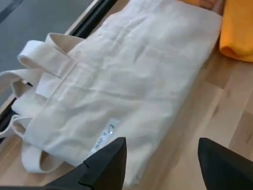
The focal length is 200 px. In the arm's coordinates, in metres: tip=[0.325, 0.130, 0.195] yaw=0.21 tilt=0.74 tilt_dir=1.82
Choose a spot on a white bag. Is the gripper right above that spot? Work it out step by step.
White bag: pixel (133, 80)
Where the gripper would land: (160, 178)
Gap right in the image ≈ -0.039 m
Gap up in the image ≈ 0.140 m
Image right, in the arm's axes = (cos(yaw), sin(yaw)) = (cos(0.21), sin(0.21)) = (0.978, 0.208)
Image up, in the arm's axes = (-sin(yaw), cos(yaw)) = (-0.208, 0.978)
Move = gap right × image right + gap up × image up = -0.039 × (0.978, 0.208) + 0.140 × (-0.208, 0.978) = (-0.067, 0.129) m
New position = tip + move = (0.325, 0.130) + (-0.067, 0.129) = (0.258, 0.259) m
Length of the move = √((-0.067)² + 0.129²) = 0.145 m
Lined up (within 0.02 m)? 0.145 ≥ 0.02, so no
